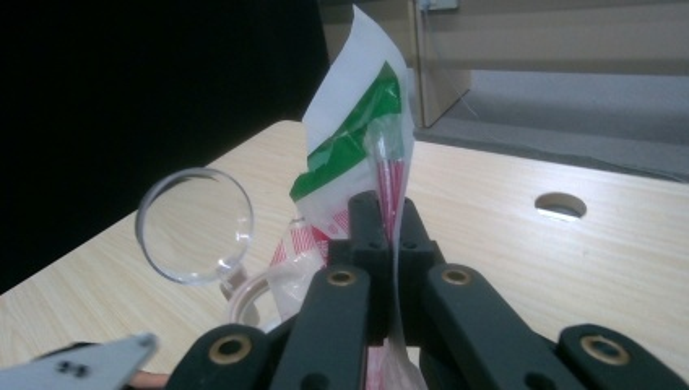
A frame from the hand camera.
Input: What depth does the camera see the spot at pixel x=199, y=202 at? Give it in cm. Digits only.
Output: 25
Input: In three-dimensional space, how far apart are the spot at pixel x=559, y=327 and the spot at pixel x=512, y=210? Give it in cm. Digits only.
Output: 15
Input: Give me the range from the camera to the spot at pixel x=91, y=351. Give it in cm. Digits only.
Output: 15
Input: Would the spot at pixel x=512, y=210 be farther from the viewpoint than the spot at pixel x=559, y=327? (yes/no)
Output: yes
Input: Is the spot at pixel x=80, y=254 out past 20 centimeters from the camera? (yes/no)
Output: yes
Input: hey which is further back, the spot at pixel x=498, y=129 or the spot at pixel x=577, y=160
Output: spot at pixel x=498, y=129
Input: How far would I have to move to get from the spot at pixel x=577, y=160 to the spot at pixel x=498, y=129 in a straight line? Give it in cm. Digits only.
Output: 40
